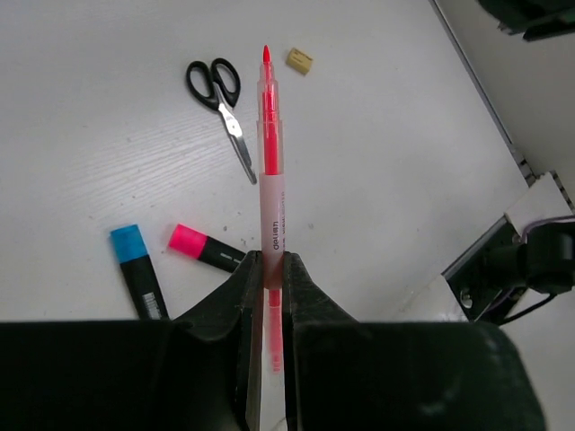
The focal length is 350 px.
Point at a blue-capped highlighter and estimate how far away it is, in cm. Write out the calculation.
Pixel: (135, 260)
Edge pixels: (125, 279), (153, 270)
Span in the image = √((153 - 125)² + (279 - 270)²) = 29 px
Physical span ≈ 2.6 cm
Depth = focal length · physical span / span in the image = 350 · 2.6 / 29 = 31.4 cm
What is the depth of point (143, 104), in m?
0.376
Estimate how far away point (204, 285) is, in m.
0.364
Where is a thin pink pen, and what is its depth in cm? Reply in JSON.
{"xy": [272, 195], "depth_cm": 13.7}
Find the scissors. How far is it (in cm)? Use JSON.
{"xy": [218, 94], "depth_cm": 41.2}
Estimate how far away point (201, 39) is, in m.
0.423
